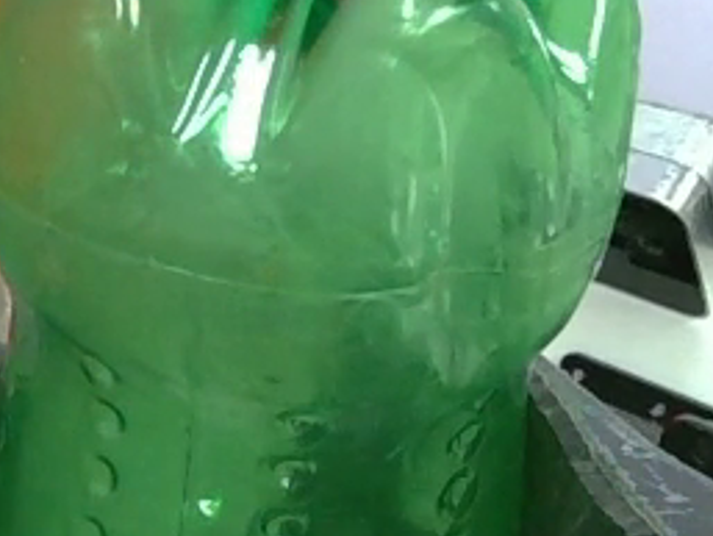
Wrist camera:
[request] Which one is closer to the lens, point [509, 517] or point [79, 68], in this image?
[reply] Of point [79, 68] and point [509, 517], the one nearer the lens is point [79, 68].
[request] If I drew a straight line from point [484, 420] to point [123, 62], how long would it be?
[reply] Point [484, 420] and point [123, 62] are 5.0 centimeters apart.
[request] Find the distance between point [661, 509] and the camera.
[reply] Along the camera's viewing axis, point [661, 509] is 9.5 centimeters out.
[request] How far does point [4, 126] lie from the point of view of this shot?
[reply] The image puts point [4, 126] at a depth of 10.5 centimeters.
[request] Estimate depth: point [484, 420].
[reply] The estimated depth of point [484, 420] from the camera is 12.0 centimeters.
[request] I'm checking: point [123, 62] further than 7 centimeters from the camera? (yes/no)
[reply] yes
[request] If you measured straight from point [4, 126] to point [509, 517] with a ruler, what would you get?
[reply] A straight line from point [4, 126] to point [509, 517] would be 6.6 centimeters long.
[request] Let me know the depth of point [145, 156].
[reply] The camera sees point [145, 156] at a depth of 10.0 centimeters.
